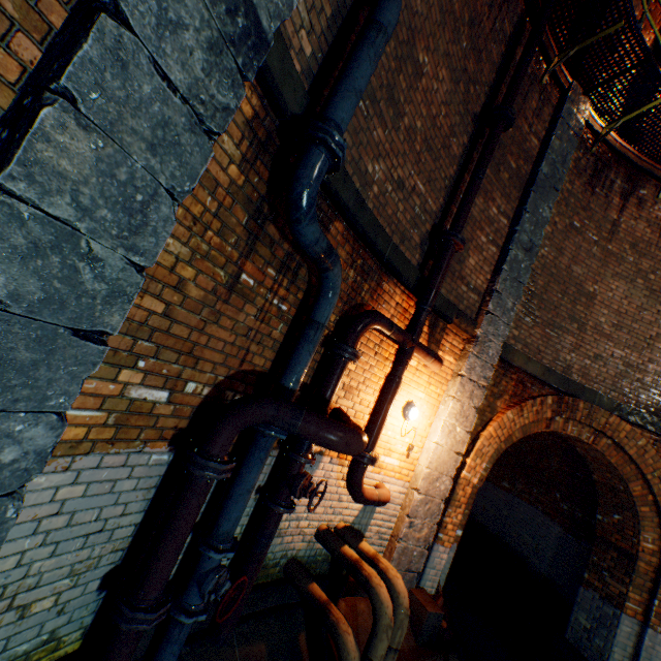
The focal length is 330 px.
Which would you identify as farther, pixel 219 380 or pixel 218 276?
pixel 219 380

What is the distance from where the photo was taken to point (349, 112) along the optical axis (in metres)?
2.29

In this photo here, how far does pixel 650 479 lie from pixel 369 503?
567cm

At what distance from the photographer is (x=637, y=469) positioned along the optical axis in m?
6.15

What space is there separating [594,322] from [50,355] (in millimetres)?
8146

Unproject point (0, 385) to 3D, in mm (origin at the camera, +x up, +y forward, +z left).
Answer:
(-216, 1292, 1290)

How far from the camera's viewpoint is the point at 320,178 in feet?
7.37

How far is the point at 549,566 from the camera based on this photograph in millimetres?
8133

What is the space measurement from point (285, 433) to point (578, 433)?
623cm

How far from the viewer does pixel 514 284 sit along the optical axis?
5660mm

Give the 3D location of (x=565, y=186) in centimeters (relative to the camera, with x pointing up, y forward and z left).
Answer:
(278, 638, -453)

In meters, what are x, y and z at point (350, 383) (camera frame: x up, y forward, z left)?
(-0.67, 4.16, -0.25)

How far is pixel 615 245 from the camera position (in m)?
6.69

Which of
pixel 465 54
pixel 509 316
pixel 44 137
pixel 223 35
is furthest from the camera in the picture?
pixel 509 316

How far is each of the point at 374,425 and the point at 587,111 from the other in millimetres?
7166

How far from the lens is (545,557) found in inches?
328

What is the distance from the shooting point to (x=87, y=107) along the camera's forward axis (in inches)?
48.4

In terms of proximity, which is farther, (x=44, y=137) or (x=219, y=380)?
(x=219, y=380)

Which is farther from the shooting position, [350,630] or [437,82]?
[437,82]

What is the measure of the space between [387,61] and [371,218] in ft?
4.87

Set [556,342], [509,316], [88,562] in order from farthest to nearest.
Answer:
1. [556,342]
2. [509,316]
3. [88,562]

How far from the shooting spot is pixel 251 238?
251 cm

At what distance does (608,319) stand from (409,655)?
671cm
